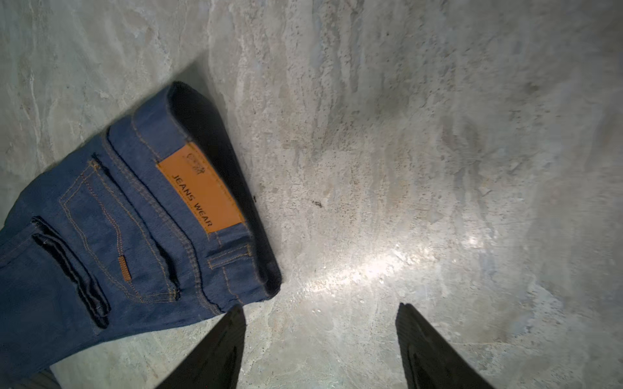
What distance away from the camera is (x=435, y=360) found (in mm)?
64

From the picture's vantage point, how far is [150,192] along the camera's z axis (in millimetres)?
209

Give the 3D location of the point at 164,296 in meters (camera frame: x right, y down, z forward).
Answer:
(-0.170, 0.109, 0.246)

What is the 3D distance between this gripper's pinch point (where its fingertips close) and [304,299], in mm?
109

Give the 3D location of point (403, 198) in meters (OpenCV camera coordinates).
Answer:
(0.061, 0.004, 0.151)

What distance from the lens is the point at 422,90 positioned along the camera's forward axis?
0.134 metres

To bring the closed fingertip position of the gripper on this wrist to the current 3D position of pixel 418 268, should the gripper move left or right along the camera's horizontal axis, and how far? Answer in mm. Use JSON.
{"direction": "right", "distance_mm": 74}

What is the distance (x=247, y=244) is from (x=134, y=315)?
0.742 feet

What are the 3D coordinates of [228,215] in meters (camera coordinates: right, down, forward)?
(-0.074, 0.018, 0.186)

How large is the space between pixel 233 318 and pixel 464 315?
156mm

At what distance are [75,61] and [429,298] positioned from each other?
0.398 m

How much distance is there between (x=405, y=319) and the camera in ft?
0.285

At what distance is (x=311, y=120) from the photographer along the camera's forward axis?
0.526 ft

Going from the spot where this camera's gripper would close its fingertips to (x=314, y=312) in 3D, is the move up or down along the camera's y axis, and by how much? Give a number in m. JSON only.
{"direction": "down", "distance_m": 0.049}

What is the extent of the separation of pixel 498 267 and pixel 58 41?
1.470 feet

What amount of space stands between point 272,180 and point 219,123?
6.5 centimetres

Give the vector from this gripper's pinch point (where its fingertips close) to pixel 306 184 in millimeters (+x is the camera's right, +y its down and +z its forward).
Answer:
(-7, -57, 77)

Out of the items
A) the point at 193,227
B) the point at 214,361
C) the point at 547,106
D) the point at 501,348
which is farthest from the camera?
the point at 193,227

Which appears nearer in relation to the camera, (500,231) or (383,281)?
(500,231)

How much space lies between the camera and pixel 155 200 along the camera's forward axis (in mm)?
209

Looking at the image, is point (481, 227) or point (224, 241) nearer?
point (481, 227)

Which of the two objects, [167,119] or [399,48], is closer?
[399,48]

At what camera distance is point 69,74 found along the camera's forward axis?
0.779 feet

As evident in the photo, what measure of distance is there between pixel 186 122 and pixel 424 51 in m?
0.176

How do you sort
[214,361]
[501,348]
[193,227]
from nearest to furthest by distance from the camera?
[214,361], [501,348], [193,227]

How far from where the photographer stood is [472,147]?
0.132 m

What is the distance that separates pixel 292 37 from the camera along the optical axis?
152 millimetres
